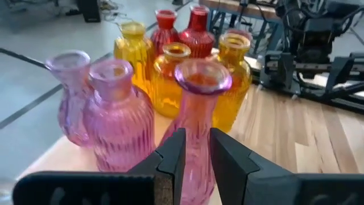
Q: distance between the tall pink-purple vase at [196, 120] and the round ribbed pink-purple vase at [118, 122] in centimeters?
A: About 6.1 cm, straight-line.
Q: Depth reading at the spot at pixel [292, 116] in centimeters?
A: Its depth is about 52.2 cm.
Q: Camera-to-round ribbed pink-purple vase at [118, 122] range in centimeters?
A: Estimated at 14.0 cm.
